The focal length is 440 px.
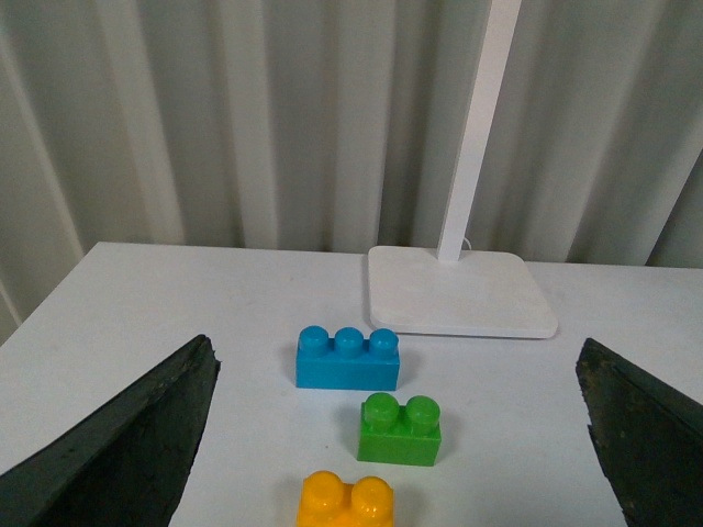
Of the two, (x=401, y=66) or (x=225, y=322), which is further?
(x=401, y=66)

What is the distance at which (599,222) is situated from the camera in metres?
0.699

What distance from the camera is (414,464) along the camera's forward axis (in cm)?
36.3

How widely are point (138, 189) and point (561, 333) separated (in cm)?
62.2

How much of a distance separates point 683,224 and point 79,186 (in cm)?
92.7

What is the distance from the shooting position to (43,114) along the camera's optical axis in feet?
1.950

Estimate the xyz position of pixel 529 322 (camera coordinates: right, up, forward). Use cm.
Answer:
(20.9, -6.1, 50.9)

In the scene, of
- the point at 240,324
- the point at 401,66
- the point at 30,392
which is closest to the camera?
the point at 30,392

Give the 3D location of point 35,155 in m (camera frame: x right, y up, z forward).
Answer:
(-0.451, 0.164, 0.621)

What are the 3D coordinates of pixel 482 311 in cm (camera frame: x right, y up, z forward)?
(15.7, -4.9, 52.2)

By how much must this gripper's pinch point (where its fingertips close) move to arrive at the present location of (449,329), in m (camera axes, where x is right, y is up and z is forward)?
(0.102, -0.049, 0.395)

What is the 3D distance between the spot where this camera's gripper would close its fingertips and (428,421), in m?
0.258

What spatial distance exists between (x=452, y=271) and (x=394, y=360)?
223 millimetres

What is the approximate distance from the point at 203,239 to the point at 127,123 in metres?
0.203

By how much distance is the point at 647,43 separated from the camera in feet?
1.758

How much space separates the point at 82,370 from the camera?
43.7cm

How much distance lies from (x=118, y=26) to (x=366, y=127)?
12.86 inches

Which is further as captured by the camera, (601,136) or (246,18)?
(601,136)

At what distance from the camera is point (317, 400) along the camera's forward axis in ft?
1.367

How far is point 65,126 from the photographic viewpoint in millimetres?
613

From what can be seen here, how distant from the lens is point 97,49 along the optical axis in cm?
55.6

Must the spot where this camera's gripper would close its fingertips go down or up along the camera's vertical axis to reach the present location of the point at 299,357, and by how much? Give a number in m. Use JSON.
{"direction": "down", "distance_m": 0.062}

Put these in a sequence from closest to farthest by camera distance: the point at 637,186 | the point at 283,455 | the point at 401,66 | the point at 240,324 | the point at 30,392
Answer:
the point at 283,455 → the point at 30,392 → the point at 240,324 → the point at 401,66 → the point at 637,186

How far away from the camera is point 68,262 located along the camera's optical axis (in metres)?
0.736

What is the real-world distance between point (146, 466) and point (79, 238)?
0.753 metres

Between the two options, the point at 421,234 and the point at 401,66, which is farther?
the point at 421,234

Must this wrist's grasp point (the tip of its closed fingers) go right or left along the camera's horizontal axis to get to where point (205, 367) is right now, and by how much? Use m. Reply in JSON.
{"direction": "left", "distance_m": 0.041}
